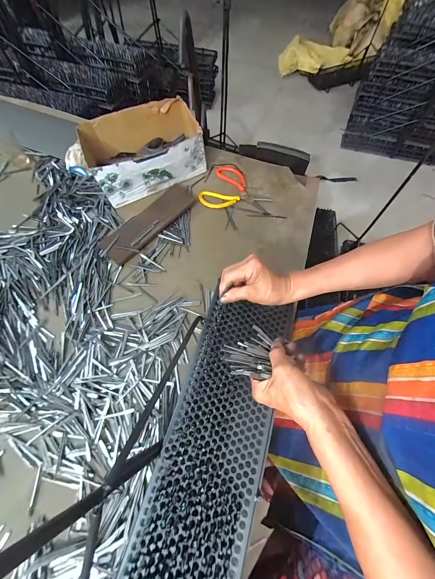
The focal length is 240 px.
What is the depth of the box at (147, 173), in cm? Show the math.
Edges: (90, 169), (199, 125)
Actual span: about 31.5 cm
Span in the image = sqrt((199 - 90)^2 + (169 - 125)^2) = 118 px
Depth = focal length * actual span / span in the image = 240 * 31.5 / 118 = 64.1 cm
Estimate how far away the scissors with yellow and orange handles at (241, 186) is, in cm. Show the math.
Edges: (200, 191), (272, 200)
Actual span: about 19.5 cm
Span in the image = sqrt((272 - 200)^2 + (200 - 191)^2) = 73 px
Depth = focal length * actual span / span in the image = 240 * 19.5 / 73 = 64.1 cm
